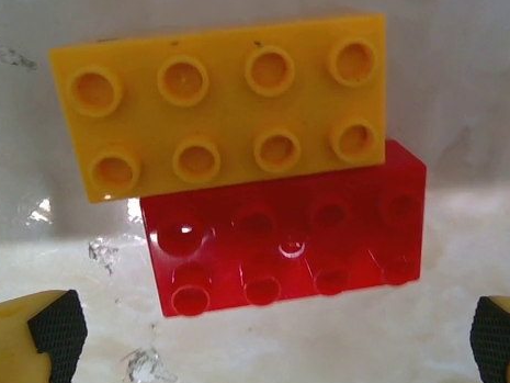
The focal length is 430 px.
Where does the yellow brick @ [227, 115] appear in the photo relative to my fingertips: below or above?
Above

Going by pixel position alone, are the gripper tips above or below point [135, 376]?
Above

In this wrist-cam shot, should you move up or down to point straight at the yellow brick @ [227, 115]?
Up

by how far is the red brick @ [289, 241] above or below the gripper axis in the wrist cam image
Up 12mm

